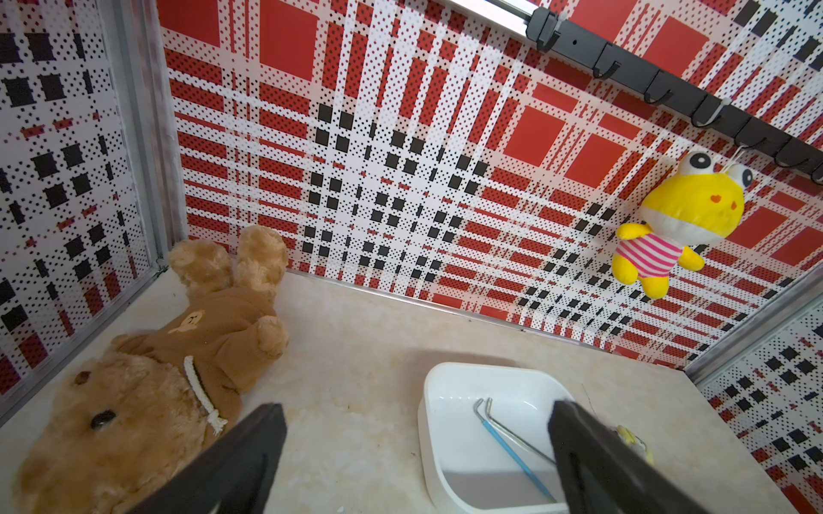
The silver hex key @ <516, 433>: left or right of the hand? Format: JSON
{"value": "right"}
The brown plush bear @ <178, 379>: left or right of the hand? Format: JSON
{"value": "left"}
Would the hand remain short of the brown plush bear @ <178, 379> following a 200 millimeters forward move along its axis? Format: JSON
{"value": false}
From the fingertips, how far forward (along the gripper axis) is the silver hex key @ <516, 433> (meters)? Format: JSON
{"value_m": 0.214}
